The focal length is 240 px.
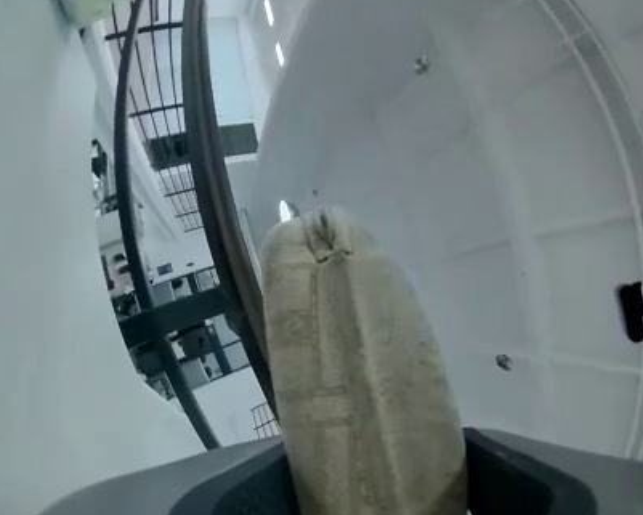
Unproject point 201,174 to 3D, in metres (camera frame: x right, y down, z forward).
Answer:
(-0.281, -0.199, 0.569)

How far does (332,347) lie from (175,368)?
22.26 inches

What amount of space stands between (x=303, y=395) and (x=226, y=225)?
1.791 ft

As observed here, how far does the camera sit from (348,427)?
0.063 metres

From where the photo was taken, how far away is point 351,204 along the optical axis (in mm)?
4088

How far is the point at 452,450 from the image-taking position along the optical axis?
0.179 ft

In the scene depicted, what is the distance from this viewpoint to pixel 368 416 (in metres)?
0.063

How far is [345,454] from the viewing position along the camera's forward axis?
0.197 feet

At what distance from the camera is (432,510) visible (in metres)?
0.046

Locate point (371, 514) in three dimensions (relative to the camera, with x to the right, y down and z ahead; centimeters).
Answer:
(1.1, 8.3, 5.1)

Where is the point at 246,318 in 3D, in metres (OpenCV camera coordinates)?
(-0.170, 0.129, 0.531)

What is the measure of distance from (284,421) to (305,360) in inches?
0.86

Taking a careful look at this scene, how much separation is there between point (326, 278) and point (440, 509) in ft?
0.295

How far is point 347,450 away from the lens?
2.38 inches

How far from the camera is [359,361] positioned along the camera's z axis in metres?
0.069

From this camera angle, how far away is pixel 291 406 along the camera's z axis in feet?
0.228

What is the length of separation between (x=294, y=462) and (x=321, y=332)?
4.5cm
